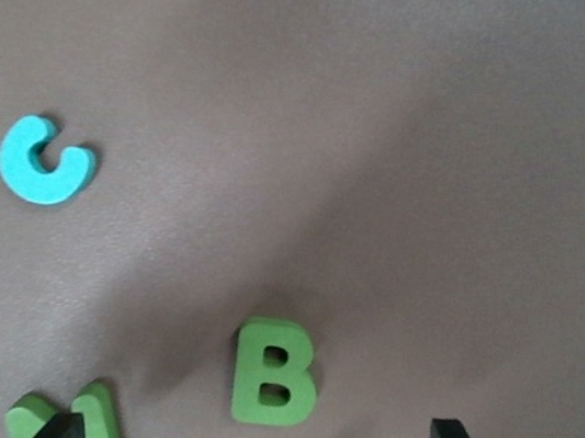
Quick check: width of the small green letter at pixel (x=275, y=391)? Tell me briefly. 0.9 inches or so.
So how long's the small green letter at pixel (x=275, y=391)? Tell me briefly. Roughly 1.3 inches at its longest.
